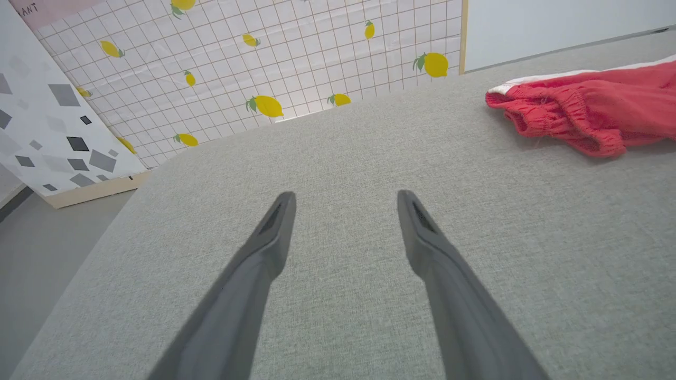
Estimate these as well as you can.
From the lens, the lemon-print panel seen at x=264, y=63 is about 0.826 metres away.
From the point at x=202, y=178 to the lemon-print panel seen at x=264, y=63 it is 0.614 metres.
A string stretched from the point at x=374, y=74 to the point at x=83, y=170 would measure 1.237 metres.
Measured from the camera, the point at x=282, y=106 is 0.921 metres away.
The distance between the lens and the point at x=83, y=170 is 1.033 metres.
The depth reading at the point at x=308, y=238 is 0.219 metres.
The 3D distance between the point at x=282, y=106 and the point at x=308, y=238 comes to 0.788 metres.
